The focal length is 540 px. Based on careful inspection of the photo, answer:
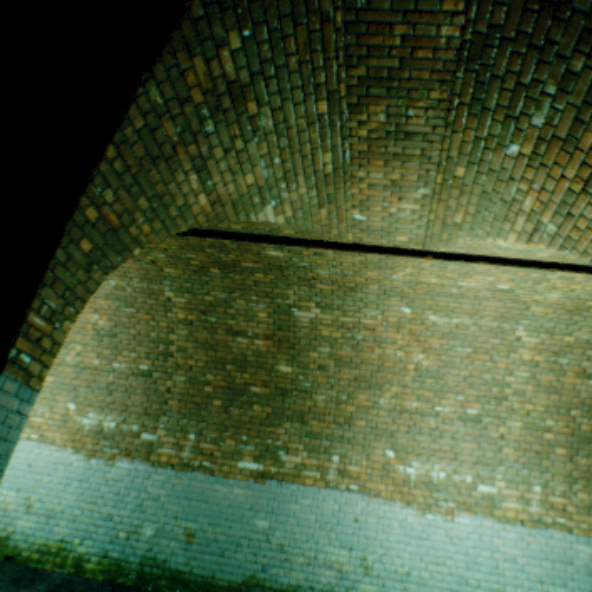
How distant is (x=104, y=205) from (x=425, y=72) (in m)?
2.55

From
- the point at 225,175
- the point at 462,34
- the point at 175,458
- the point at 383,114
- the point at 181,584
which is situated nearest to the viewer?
the point at 462,34

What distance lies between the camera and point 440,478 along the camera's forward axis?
7.52 metres

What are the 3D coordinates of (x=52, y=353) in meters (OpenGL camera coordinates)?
(-1.76, -0.41, -3.97)

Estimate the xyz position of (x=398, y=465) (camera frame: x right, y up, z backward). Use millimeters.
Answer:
(1485, -2428, -7660)

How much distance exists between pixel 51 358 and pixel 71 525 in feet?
16.8

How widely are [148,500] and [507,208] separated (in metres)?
6.37

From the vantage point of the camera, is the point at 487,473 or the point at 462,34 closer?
the point at 462,34

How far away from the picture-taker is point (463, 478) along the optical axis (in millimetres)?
7478

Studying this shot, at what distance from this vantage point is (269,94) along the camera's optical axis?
4.15 m

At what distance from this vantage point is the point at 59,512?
8024 mm

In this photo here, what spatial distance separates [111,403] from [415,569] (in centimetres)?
509

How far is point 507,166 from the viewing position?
4391mm

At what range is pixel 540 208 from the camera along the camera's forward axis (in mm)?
4494

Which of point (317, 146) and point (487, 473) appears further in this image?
point (487, 473)

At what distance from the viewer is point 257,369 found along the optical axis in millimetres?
8182

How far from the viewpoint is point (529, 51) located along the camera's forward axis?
3452mm

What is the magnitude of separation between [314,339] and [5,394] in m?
4.82

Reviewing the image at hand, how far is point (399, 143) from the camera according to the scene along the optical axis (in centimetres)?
462

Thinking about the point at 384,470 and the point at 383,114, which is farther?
the point at 384,470

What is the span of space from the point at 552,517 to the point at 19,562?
7.47 meters

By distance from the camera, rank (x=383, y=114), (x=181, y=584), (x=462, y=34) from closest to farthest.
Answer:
(x=462, y=34)
(x=383, y=114)
(x=181, y=584)

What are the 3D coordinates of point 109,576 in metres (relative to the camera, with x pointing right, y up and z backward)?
(-2.56, -3.89, -7.57)
